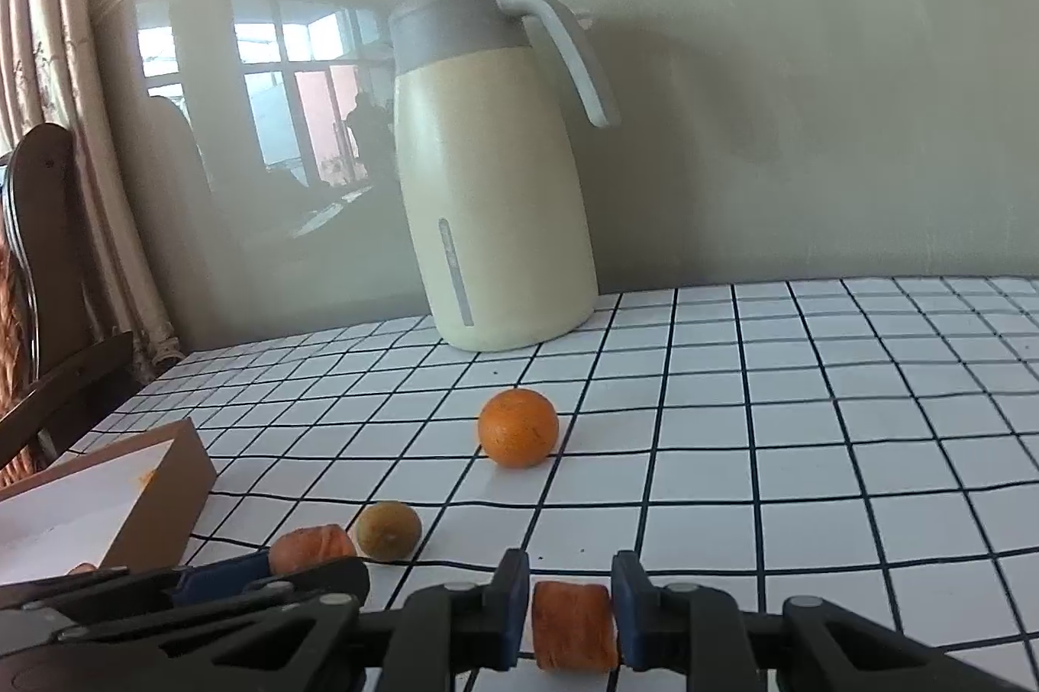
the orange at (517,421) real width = 3.9 centimeters
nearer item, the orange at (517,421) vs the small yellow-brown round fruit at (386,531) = the small yellow-brown round fruit
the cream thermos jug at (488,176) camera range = 34.7 centimeters
